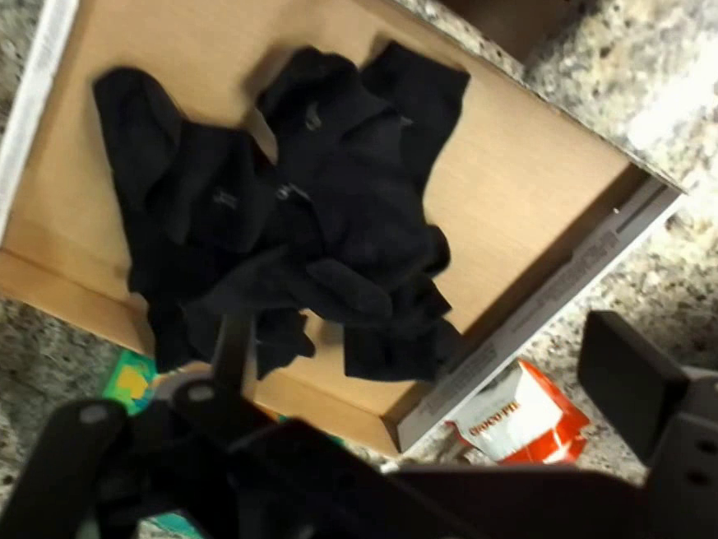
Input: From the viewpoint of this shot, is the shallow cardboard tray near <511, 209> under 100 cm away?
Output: Yes.
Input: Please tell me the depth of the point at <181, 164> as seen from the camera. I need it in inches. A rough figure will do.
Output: 16 in.
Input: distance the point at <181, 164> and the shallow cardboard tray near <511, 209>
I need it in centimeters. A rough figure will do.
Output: 24 cm.
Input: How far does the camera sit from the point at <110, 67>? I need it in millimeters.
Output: 393 mm.
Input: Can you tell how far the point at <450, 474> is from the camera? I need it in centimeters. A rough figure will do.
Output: 10 cm.
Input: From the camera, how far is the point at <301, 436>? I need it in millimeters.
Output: 94 mm.
